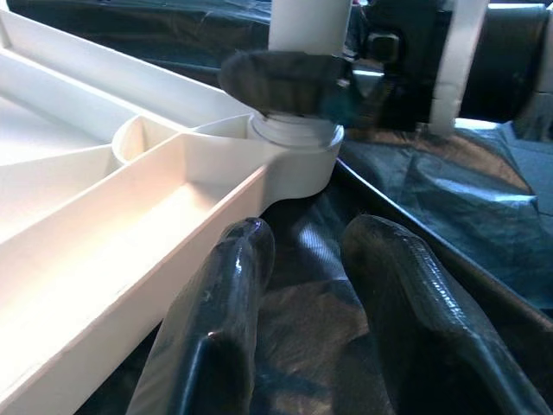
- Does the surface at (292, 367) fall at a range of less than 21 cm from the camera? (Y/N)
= Y
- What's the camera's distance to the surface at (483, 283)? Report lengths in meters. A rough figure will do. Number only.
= 0.14
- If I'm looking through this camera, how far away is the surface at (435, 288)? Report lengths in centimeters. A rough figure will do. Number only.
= 6
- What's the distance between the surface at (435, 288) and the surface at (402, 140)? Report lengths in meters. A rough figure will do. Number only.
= 0.22
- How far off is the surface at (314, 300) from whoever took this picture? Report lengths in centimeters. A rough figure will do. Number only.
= 15
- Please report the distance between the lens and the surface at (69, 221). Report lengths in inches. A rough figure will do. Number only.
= 5
